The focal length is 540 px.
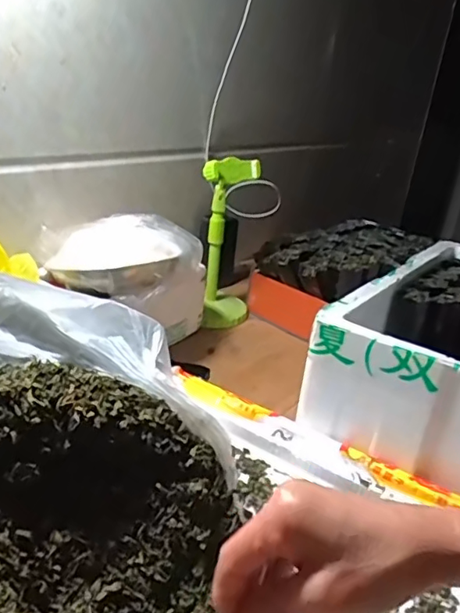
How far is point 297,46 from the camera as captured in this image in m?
1.108

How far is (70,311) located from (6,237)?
0.277 metres

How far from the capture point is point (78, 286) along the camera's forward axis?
665 mm

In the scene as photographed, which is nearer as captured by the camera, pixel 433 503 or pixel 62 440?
pixel 62 440

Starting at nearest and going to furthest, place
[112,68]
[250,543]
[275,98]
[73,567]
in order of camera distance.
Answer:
[250,543] < [73,567] < [112,68] < [275,98]

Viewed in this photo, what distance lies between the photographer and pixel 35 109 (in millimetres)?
678

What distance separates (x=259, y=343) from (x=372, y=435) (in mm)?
356

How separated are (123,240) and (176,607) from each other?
46.1 cm

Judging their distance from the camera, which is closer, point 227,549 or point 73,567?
point 227,549

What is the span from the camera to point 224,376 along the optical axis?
74.2 cm

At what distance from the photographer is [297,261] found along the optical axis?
0.835 metres

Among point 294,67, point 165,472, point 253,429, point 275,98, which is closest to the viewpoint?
point 165,472

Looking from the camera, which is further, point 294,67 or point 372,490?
point 294,67

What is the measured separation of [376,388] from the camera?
0.509 meters

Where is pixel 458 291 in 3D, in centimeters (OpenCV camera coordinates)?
(29.4, -1.9, 70.9)

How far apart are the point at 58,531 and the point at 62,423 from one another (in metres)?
0.075

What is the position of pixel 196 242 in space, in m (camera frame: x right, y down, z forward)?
(-0.047, -0.089, 0.755)

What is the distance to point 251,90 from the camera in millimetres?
1345

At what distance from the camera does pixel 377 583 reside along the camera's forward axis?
0.252 m

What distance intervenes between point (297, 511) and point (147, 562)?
17.3 cm

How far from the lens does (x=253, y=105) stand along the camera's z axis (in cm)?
142.0

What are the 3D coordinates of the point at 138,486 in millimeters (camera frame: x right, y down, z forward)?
(-68, 134, 405)

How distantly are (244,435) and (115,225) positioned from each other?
1.082ft
